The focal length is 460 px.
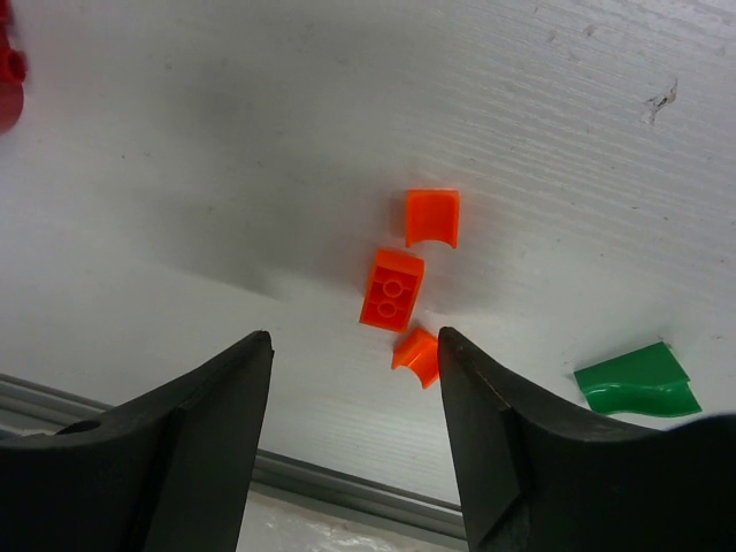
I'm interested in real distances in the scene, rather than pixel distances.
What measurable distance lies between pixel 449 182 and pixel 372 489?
0.497 ft

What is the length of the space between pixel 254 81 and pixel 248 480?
4.38 inches

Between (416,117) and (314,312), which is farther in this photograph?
(314,312)

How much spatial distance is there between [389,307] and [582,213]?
6.6 centimetres

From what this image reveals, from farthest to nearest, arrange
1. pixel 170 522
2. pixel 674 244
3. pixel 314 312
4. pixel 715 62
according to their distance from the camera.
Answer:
pixel 314 312 > pixel 674 244 > pixel 715 62 > pixel 170 522

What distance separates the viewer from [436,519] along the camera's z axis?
0.22 m

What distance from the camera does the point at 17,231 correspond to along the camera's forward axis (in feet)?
0.55

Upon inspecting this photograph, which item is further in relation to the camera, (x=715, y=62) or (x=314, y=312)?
(x=314, y=312)

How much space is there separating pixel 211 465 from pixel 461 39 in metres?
0.12

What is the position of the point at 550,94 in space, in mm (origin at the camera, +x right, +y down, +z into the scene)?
(49, -50, 122)

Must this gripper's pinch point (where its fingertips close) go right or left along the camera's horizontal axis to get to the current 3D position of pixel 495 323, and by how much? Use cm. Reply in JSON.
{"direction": "right", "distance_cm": 4.9}

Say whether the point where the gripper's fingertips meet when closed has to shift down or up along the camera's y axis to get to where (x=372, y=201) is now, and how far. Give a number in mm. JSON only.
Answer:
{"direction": "up", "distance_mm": 44}

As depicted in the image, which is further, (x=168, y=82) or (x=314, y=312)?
(x=314, y=312)

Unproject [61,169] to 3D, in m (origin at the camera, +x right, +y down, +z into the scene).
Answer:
(-0.104, -0.037, 0.151)

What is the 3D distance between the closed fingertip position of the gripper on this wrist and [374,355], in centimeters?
2.7

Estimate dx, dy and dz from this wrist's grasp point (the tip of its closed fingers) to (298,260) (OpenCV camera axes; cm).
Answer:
(-2.0, -2.6, 0.8)

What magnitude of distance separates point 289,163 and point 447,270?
6.2 cm

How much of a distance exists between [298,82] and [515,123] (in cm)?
6.2

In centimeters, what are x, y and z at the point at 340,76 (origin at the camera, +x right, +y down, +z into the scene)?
(-0.8, -5.7, 12.6)

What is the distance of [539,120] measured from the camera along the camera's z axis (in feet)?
0.41

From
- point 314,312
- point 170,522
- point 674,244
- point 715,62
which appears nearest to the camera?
point 170,522

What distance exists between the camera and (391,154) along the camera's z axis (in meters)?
0.14

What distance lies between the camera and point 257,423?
12.9 cm

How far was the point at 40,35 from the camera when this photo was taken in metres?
0.13

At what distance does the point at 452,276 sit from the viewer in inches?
6.00

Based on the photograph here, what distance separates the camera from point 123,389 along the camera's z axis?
0.20 m

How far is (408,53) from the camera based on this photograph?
0.12 m
